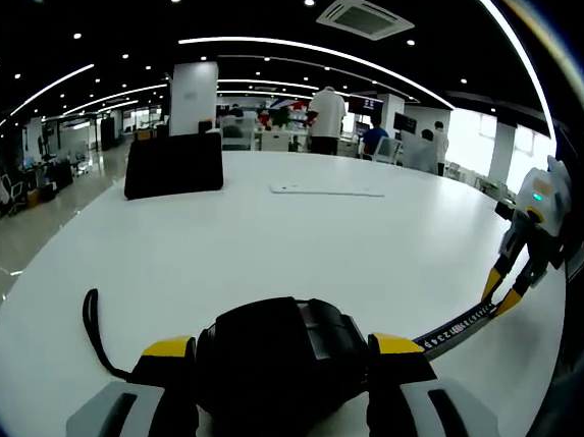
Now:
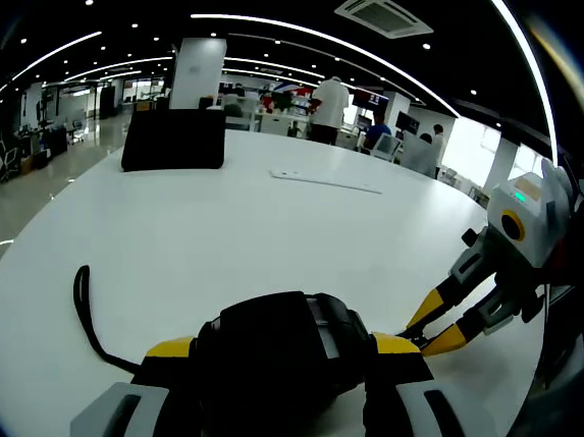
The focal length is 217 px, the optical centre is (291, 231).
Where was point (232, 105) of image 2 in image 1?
[231, 126]
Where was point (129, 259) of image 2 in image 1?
[136, 283]
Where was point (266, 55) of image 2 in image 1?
[258, 73]
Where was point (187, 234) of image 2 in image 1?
[191, 256]
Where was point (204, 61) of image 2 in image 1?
[198, 86]
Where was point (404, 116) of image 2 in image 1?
[400, 116]
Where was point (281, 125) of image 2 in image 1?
[282, 141]
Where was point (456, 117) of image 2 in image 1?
[451, 110]
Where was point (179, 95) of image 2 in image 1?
[178, 121]
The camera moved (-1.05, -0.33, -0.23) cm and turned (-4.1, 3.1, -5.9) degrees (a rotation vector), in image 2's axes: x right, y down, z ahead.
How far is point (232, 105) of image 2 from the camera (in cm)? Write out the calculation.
Match in image 1: (231, 126)
Lens distortion: too large to triangulate
Estimated depth ≈ 260.3 cm
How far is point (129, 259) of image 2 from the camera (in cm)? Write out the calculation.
Match in image 1: (136, 283)
Lens distortion: too large to triangulate
Estimated depth ≈ 17.4 cm
